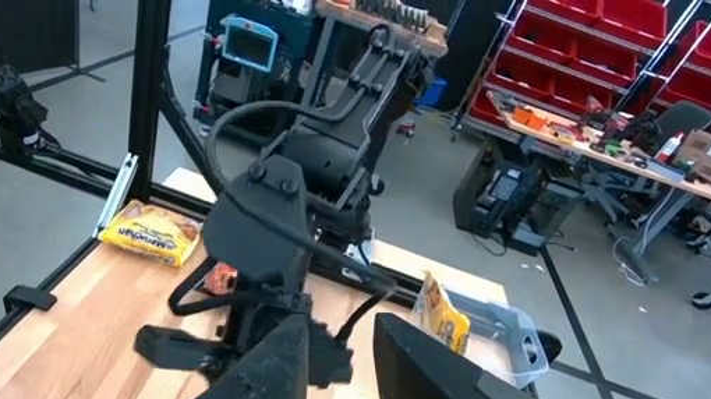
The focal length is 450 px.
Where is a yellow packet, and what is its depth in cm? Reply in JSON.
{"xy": [148, 230], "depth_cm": 72.7}
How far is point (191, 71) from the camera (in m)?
3.582
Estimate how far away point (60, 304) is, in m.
0.607
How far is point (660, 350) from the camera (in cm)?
250.7
